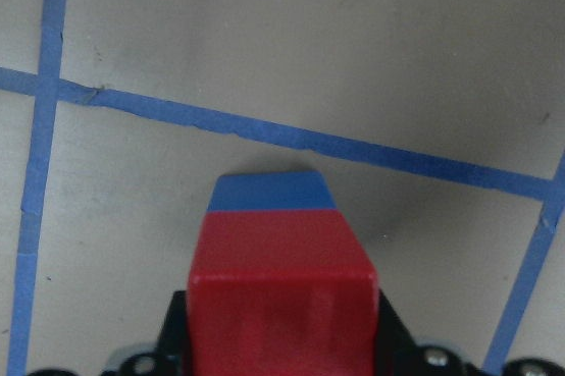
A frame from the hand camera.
- Find the offset of the blue block at pixel (270, 192) from the fingertip point, expressed in the gripper frame.
a) 0 mm left, then 37 mm down, then 30 mm forward
b) 0 mm left, then 37 mm up, then 30 mm forward
- b
- Please estimate the fingertips' distance from the red block at pixel (286, 291).
a) 98 mm
b) 45 mm
c) 67 mm
- b
